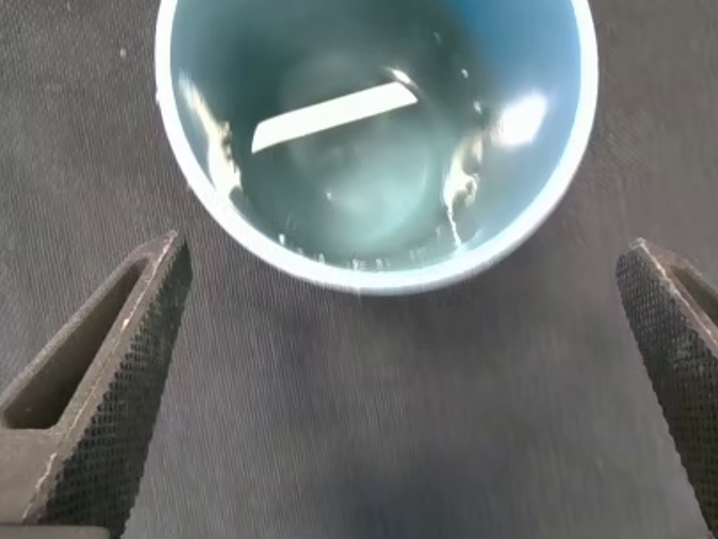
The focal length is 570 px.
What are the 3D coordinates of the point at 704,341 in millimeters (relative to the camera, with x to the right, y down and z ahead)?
(54, 11, 89)

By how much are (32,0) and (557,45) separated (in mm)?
167

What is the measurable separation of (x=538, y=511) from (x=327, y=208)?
126 mm

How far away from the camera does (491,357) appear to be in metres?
0.193

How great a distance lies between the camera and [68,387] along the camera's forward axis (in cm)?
8.4

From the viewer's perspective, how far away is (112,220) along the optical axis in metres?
0.184

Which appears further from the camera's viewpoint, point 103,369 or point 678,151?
point 678,151

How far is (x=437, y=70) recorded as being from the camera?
6.91 inches

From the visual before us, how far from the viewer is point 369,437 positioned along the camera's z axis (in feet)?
0.626

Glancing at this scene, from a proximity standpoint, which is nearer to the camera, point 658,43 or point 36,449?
point 36,449

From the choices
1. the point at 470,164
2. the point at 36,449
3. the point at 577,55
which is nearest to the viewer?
the point at 36,449

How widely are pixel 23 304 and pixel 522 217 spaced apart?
0.535ft

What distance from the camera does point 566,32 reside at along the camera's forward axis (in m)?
0.095

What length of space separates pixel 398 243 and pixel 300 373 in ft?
0.176

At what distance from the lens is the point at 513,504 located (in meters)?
0.194

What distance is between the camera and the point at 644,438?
7.75 inches

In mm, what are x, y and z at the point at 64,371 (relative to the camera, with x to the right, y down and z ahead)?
(-44, 15, 85)
